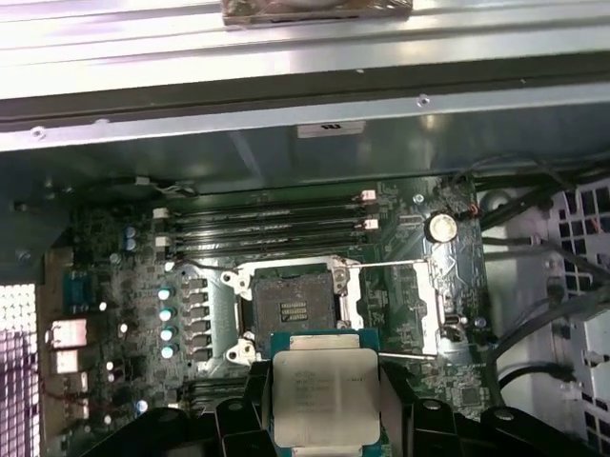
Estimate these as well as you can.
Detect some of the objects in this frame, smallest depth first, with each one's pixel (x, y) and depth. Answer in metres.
- black cable: [597, 300]; 0.205 m
- black cable: [599, 272]; 0.248 m
- black cable: [540, 164]; 0.254 m
- green computer motherboard: [148, 275]; 0.279 m
- black cable: [562, 372]; 0.280 m
- black cable: [528, 179]; 0.297 m

